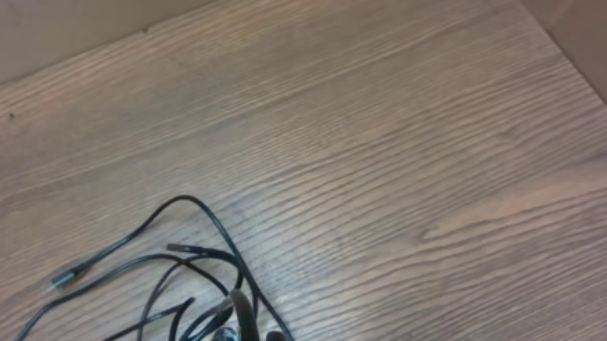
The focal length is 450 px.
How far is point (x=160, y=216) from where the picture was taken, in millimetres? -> 474
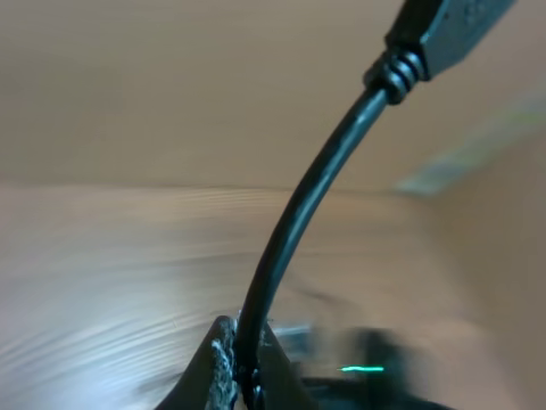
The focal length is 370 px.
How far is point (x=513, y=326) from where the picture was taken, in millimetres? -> 950
